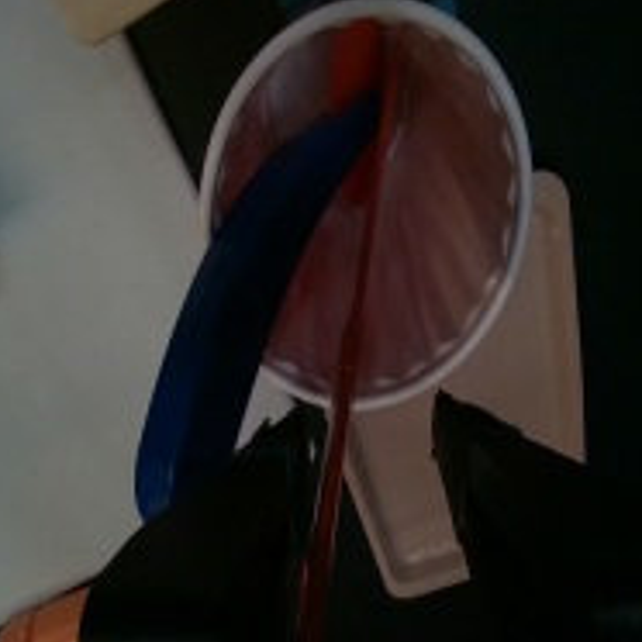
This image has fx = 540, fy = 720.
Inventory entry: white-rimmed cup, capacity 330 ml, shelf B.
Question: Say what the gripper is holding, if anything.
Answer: The gripper doesn't appear to be holding anything, though a thin red handle lies between its jaws.

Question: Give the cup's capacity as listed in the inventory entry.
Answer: The listed capacity of the cup is 330 ml.

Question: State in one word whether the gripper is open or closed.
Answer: Open

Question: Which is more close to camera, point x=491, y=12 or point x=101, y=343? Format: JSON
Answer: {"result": "point x=491, y=12"}

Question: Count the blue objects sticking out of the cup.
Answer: There is one blue object sticking out of the cup.

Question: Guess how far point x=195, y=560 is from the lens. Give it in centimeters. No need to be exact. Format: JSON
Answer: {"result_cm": 8}

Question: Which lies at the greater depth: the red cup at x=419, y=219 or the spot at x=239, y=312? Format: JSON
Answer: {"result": "red cup"}

